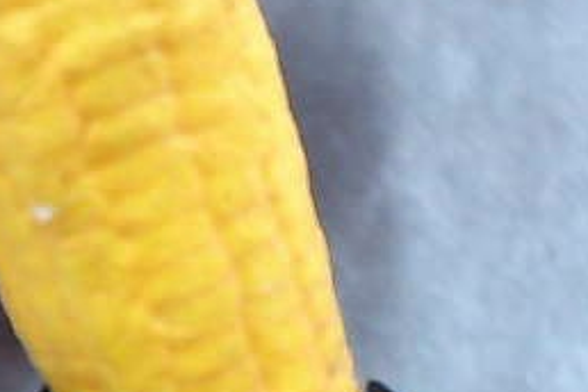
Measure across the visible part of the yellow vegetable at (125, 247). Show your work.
Actual span ~ 3.8 cm
Edge pixels: (3, 302), (307, 167)
Span in pixels = sqrt((307 - 3)**2 + (302 - 167)**2) = 333 px
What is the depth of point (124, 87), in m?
0.10
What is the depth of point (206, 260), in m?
0.11
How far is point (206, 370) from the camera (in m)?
0.11
